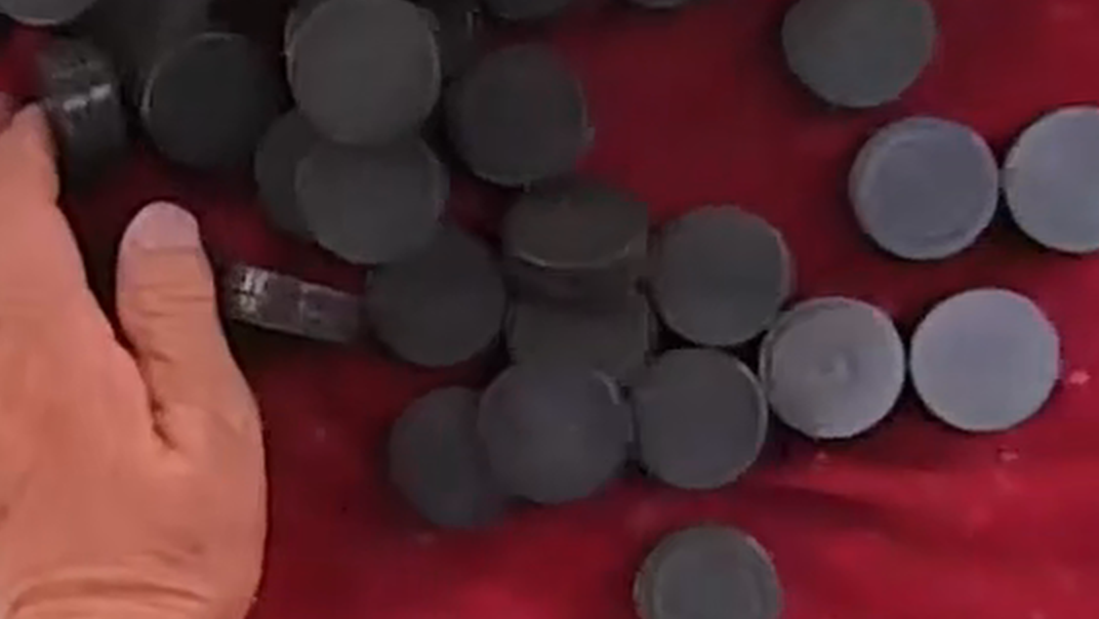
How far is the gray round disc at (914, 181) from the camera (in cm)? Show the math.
Endpoints: (847, 189), (999, 189)
Real size ≈ 3.5 cm
Size in the image = 999 - 847 = 152 px
Focal length ≈ 1410 px
Depth = focal length * real size / size in the image = 1410 * 3.5 / 152 = 32.5 cm
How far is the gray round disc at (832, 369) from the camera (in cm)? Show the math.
Endpoints: (757, 366), (906, 366)
Real size ≈ 3.5 cm
Size in the image = 906 - 757 = 149 px
Depth = focal length * real size / size in the image = 1410 * 3.5 / 149 = 33.1 cm
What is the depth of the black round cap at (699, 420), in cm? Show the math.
Endpoints: (699, 349), (699, 492)
Real size ≈ 3.4 cm
Size in the image = 492 - 349 = 143 px
Depth = focal length * real size / size in the image = 1410 * 3.4 / 143 = 33.5 cm
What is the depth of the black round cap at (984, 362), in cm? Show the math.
Endpoints: (908, 362), (1061, 362)
Real size ≈ 3.6 cm
Size in the image = 1061 - 908 = 153 px
Depth = focal length * real size / size in the image = 1410 * 3.6 / 153 = 33.2 cm
